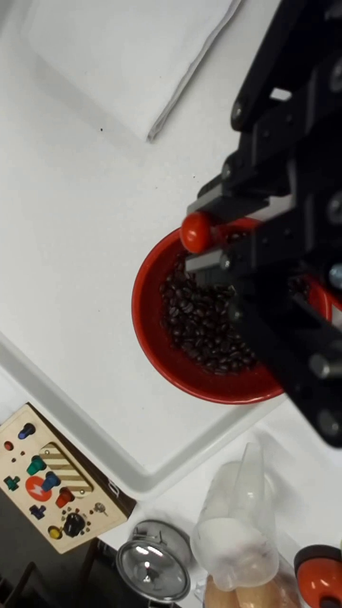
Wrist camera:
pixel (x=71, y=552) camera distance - 1613 mm
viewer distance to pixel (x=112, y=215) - 348 mm
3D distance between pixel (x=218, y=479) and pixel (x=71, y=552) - 1651 mm
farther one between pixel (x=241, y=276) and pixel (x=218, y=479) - Pixel (x=218, y=479)
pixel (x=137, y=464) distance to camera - 432 mm
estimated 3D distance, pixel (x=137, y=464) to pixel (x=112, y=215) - 300 mm
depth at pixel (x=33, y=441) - 441 mm
